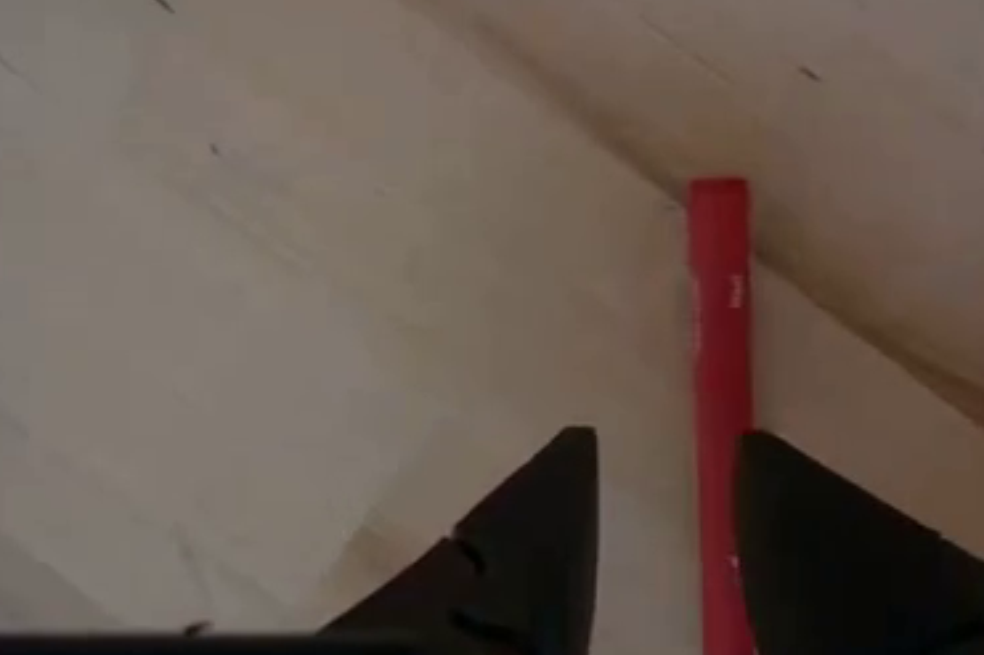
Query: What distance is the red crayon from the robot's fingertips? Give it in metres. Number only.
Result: 0.038
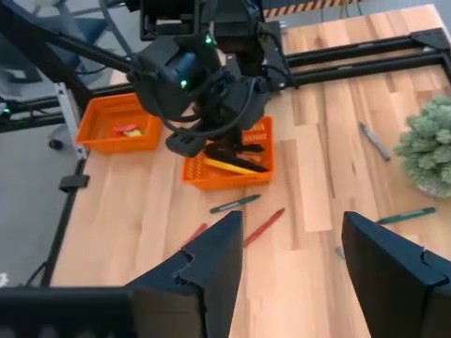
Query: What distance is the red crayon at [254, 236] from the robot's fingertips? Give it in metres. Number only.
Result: 0.379
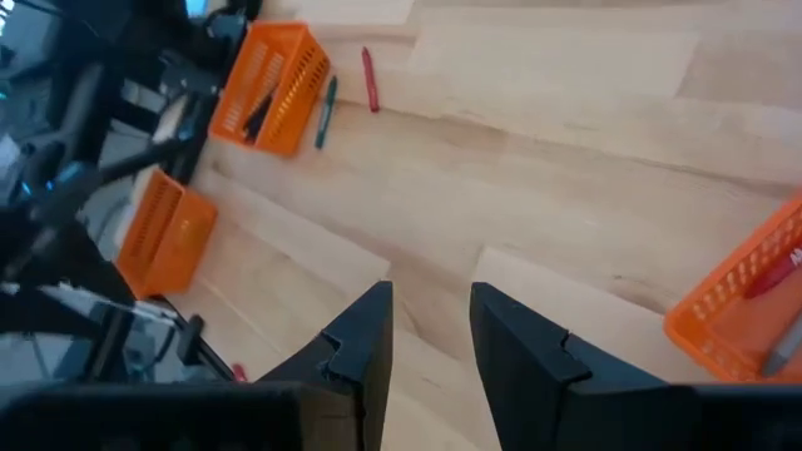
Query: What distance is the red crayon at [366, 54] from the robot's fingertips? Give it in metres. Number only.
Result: 0.402
